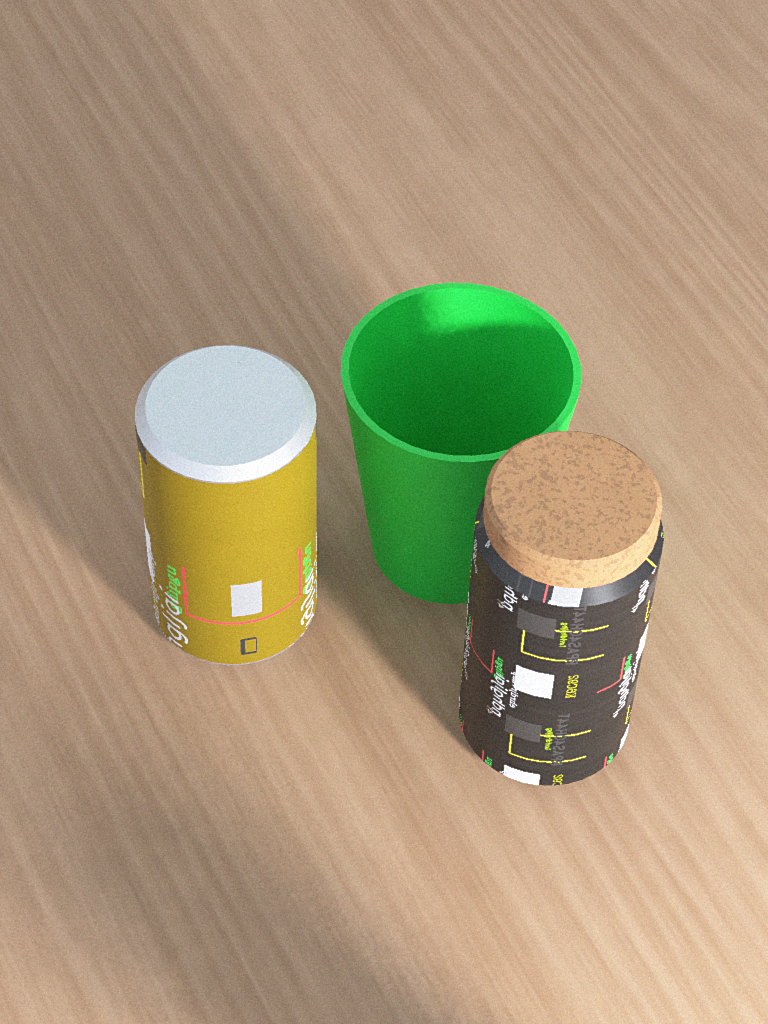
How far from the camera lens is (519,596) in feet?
2.57

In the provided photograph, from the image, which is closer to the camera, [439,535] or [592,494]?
[592,494]

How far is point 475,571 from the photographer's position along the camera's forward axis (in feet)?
2.64

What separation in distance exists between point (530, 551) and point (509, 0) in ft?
1.58

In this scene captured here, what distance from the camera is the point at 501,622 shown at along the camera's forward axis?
0.80m

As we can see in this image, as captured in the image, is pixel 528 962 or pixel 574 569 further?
pixel 528 962

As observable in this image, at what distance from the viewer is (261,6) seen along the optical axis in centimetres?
115.9

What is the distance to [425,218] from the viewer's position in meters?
1.07

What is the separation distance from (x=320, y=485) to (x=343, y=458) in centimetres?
1.8

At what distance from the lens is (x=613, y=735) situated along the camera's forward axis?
0.86 meters

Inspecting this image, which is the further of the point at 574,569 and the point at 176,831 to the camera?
the point at 176,831

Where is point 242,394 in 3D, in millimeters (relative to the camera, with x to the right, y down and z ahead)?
(-51, -43, 834)

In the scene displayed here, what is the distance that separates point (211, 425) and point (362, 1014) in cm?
21.7

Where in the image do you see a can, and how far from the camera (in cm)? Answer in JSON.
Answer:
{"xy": [229, 502], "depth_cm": 82.2}

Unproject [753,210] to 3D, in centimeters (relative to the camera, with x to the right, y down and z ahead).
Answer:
(17.3, -14.1, 107.5)

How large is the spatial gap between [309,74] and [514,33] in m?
0.11

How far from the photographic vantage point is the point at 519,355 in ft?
2.96

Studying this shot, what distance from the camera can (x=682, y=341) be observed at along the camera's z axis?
102.1cm
